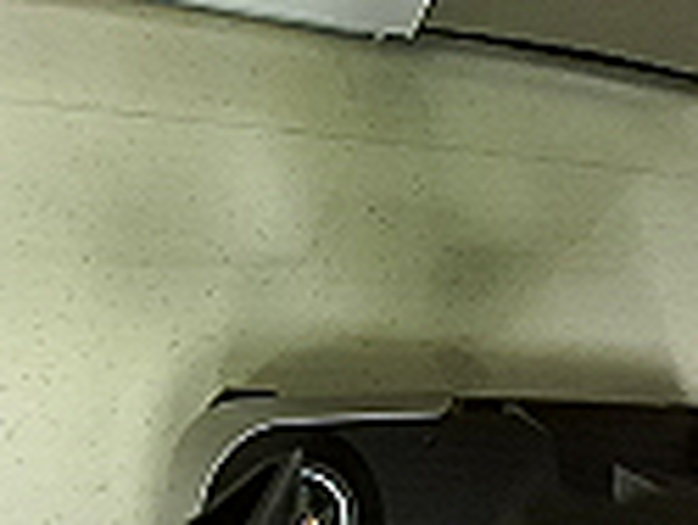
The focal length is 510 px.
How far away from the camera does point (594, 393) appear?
68.4 centimetres

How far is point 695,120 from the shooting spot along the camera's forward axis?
89.8 cm

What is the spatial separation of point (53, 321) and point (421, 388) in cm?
42.4

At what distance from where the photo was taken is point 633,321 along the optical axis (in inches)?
29.04

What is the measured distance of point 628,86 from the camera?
0.88 m

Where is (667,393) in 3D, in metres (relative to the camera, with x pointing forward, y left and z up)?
(0.715, -0.463, -0.191)

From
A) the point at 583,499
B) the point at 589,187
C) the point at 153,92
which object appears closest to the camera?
the point at 583,499

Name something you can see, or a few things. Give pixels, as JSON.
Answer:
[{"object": "dark round wheel", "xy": [309, 494]}]

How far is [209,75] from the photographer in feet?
2.24

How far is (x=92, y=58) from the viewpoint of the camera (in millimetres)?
655

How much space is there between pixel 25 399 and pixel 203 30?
1.651 feet

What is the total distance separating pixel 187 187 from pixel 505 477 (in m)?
0.49

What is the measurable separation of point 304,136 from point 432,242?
0.23 meters

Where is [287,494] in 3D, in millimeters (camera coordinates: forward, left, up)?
(124, 15, -56)

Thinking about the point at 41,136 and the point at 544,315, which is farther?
the point at 544,315

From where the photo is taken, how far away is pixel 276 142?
2.230 feet

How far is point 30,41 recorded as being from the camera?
0.64 metres
